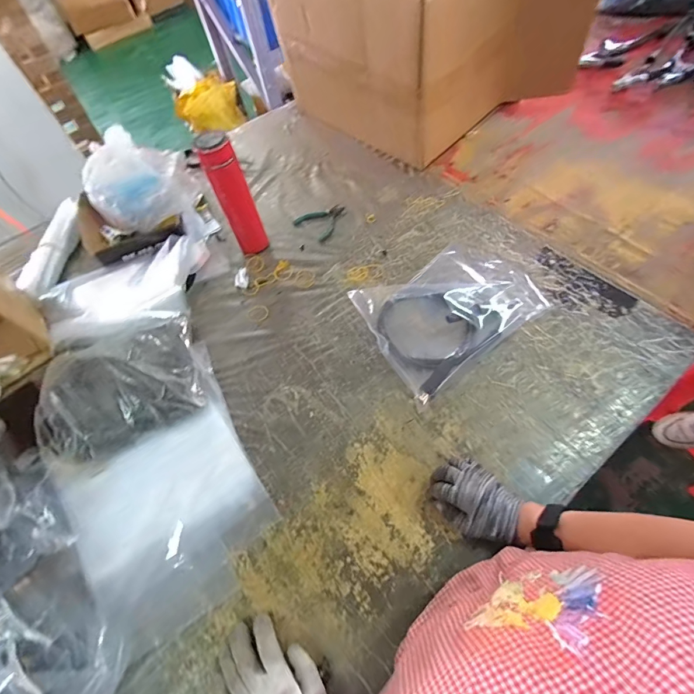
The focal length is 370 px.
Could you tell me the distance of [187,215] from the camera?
0.90m

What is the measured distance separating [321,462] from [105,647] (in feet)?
1.13

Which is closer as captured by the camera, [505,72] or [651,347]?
[651,347]

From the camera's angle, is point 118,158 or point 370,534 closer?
point 370,534

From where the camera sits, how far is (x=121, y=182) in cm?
79.7

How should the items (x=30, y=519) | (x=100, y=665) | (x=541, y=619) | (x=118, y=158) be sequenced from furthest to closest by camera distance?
1. (x=118, y=158)
2. (x=30, y=519)
3. (x=100, y=665)
4. (x=541, y=619)

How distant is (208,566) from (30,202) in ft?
4.92

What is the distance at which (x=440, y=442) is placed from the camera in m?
0.57

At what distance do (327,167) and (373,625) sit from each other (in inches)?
38.66

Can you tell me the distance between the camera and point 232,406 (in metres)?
0.65

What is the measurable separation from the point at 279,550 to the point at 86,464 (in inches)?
12.99

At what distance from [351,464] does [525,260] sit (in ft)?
1.76

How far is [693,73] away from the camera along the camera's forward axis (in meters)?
1.12

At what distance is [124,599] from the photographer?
1.644ft

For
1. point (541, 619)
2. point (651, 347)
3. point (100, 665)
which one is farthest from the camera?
point (651, 347)

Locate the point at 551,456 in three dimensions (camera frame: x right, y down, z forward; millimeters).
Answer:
(301, 161, 531)

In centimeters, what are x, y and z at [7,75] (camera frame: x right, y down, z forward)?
(-102.8, -82.2, 121.5)

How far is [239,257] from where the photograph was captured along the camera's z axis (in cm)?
84.3

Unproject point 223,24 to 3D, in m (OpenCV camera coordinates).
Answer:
(-0.649, -1.710, 2.089)

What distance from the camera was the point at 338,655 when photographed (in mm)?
443

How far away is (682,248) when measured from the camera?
72.7 centimetres

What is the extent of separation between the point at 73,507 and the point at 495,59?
4.308 feet

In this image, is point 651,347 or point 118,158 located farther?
point 118,158
